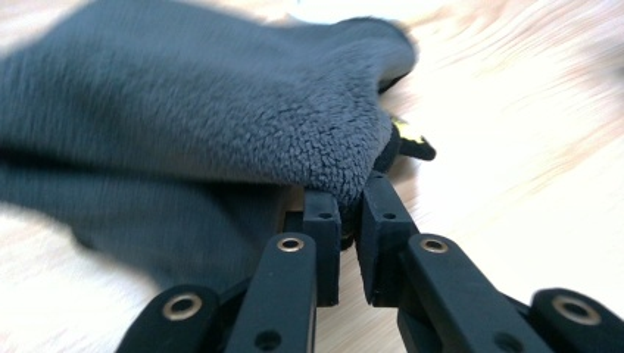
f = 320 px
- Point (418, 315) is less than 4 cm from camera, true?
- nope
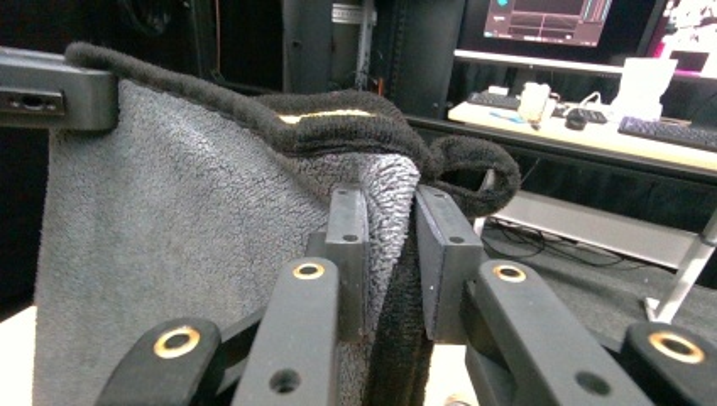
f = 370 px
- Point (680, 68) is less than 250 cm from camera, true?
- yep
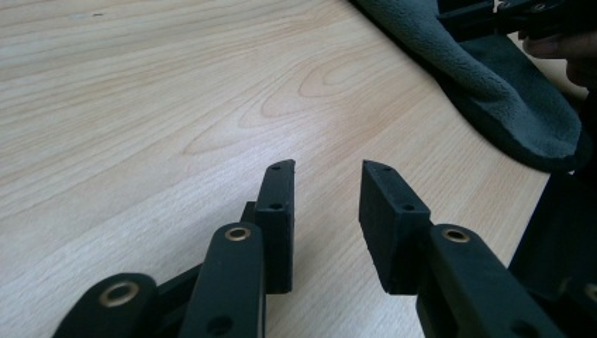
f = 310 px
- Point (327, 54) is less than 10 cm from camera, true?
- nope
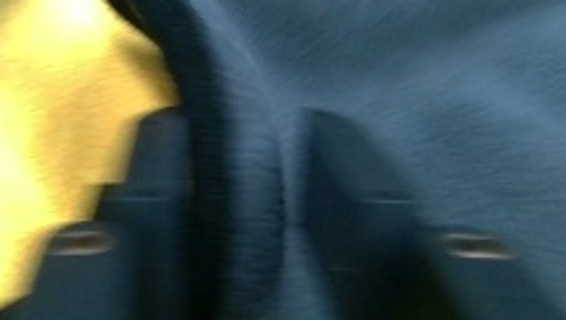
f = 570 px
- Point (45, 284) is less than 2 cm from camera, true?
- nope
